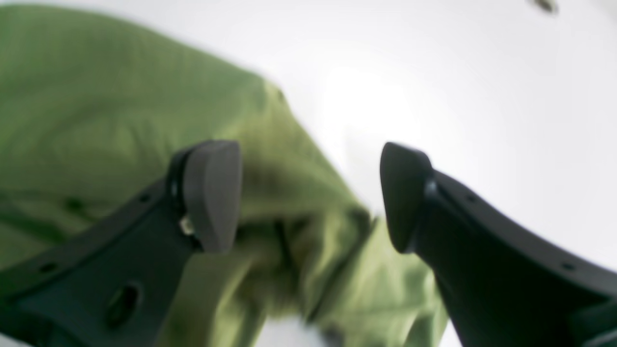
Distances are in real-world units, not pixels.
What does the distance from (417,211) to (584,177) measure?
1.015 feet

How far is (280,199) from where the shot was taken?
18.7 cm

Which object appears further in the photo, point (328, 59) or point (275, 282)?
point (328, 59)

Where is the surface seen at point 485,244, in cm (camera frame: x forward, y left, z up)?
(6.1, -4.1, -1.6)

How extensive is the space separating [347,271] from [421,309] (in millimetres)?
60

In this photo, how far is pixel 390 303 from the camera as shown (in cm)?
17.4

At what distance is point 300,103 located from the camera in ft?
0.835

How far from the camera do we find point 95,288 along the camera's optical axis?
55 mm

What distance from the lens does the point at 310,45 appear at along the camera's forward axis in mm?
281

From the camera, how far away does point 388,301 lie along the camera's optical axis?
174mm

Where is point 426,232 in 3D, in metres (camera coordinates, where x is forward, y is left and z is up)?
(0.080, -0.036, -0.018)

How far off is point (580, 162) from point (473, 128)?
11.9 centimetres

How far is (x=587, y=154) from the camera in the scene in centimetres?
27.4

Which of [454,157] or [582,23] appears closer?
[454,157]

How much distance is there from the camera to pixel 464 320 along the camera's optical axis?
69 mm

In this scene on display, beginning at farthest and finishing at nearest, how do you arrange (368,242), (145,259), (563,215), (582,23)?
(582,23) → (563,215) → (368,242) → (145,259)

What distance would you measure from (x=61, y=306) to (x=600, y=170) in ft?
1.356

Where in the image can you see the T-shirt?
(97, 96)
